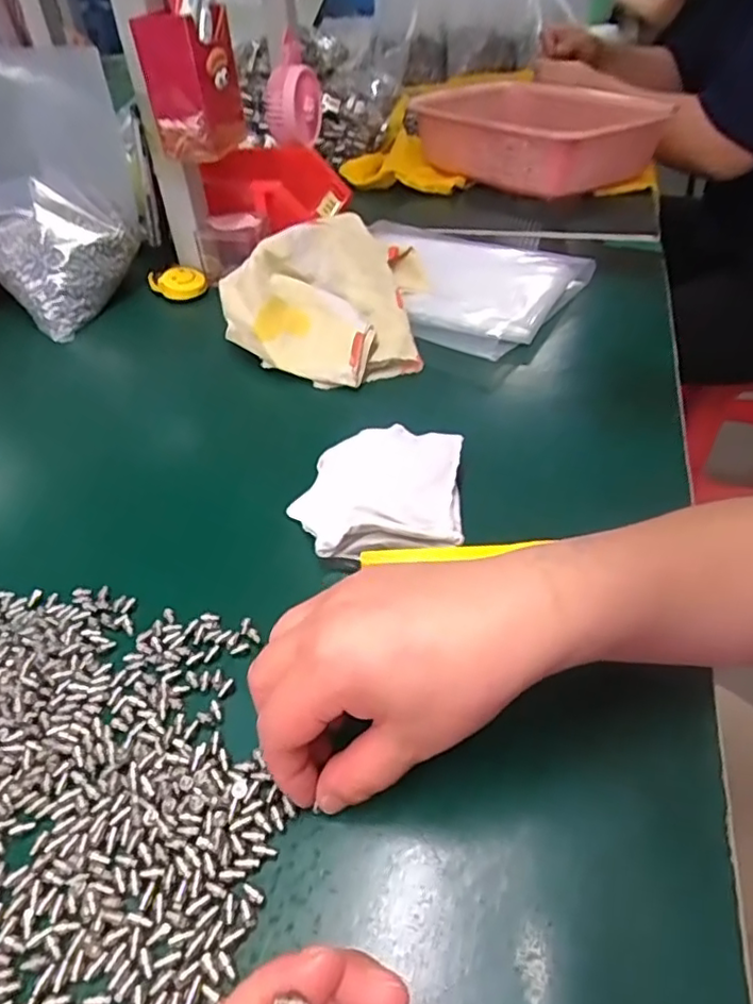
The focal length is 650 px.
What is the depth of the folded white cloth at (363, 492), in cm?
39.3
